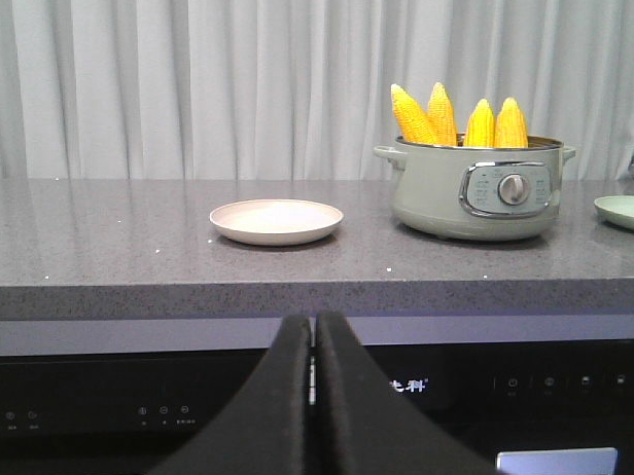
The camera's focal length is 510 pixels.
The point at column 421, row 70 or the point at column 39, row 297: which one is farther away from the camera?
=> the point at column 421, row 70
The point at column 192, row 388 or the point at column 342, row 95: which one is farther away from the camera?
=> the point at column 342, row 95
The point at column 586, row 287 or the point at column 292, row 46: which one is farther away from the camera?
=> the point at column 292, row 46
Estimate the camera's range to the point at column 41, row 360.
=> 22.7 inches
